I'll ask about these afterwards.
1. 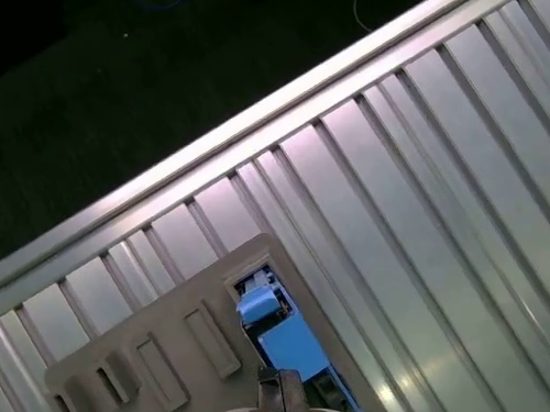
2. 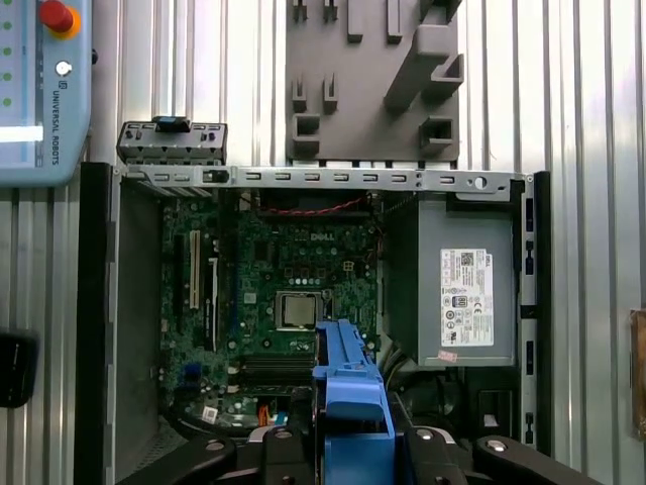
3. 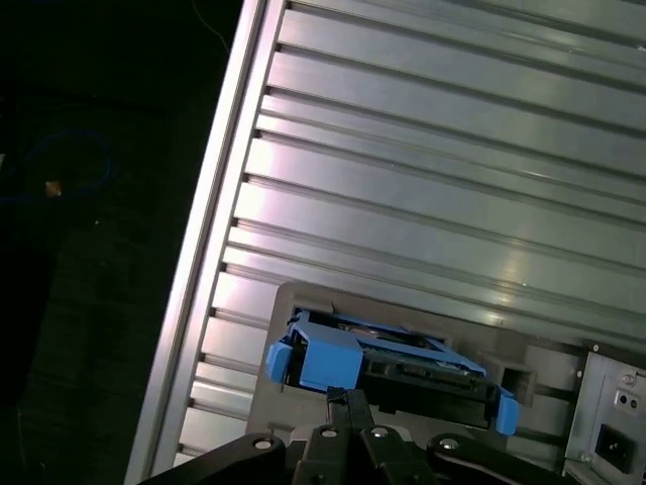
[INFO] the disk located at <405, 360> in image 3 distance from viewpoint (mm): 200
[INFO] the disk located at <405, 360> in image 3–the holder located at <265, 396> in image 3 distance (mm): 173
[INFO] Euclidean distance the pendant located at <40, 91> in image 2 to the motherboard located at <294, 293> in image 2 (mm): 350
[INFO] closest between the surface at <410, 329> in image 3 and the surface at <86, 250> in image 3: surface at <410, 329> in image 3
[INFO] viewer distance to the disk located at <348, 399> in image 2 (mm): 119
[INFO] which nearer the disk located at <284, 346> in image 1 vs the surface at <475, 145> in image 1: disk located at <284, 346> in image 1
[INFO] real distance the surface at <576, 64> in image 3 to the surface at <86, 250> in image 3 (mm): 1233
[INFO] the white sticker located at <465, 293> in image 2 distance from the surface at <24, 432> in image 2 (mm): 505
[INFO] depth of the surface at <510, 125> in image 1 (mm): 359
